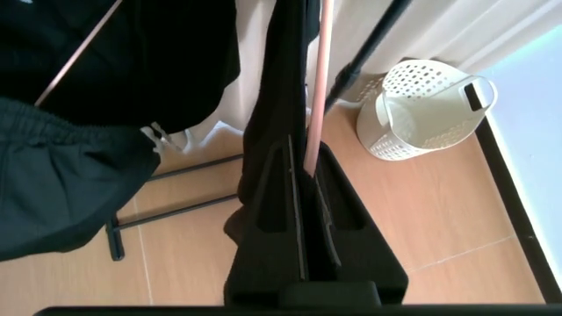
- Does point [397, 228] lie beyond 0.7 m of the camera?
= Yes
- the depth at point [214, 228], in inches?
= 46.7
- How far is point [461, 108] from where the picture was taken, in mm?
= 1176
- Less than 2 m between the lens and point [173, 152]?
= Yes
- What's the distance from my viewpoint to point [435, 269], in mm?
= 1257
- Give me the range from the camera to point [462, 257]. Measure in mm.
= 1283
